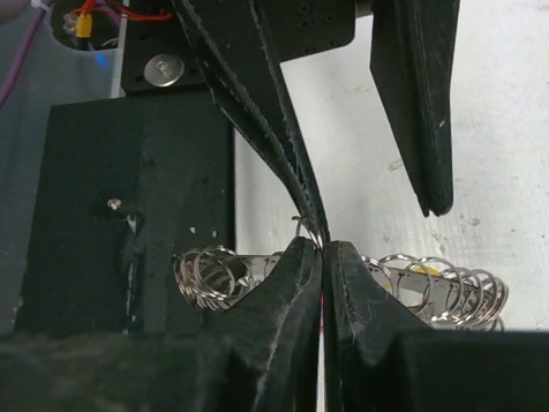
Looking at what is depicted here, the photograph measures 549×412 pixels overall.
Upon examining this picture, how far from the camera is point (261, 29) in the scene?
13.9cm

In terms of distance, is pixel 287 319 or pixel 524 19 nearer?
pixel 287 319

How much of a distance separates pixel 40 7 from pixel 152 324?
0.290m

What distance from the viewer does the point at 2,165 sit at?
0.379 metres

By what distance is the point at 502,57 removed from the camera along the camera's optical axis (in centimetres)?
34.5

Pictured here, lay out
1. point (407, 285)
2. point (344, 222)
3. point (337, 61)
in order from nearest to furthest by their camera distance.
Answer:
point (407, 285) → point (344, 222) → point (337, 61)

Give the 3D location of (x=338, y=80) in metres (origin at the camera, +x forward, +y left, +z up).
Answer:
(0.360, -0.047, 0.092)

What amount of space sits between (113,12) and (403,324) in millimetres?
401

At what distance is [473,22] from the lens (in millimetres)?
361

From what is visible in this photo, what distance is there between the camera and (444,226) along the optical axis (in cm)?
30.4

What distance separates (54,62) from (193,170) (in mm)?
160

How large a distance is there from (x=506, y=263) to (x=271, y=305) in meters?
0.240

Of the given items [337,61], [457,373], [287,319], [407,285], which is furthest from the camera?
[337,61]

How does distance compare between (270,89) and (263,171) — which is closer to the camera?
(270,89)

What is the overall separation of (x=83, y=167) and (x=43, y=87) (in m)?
0.088

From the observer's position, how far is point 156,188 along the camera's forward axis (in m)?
0.349

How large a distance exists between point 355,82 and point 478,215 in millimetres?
129

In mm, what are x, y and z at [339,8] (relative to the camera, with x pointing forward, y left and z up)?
(174, -23, 70)

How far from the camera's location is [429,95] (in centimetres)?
14.5

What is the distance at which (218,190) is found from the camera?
34.1 centimetres

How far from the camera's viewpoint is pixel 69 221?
349 millimetres

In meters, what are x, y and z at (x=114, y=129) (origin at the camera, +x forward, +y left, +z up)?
(0.374, 0.114, 0.055)
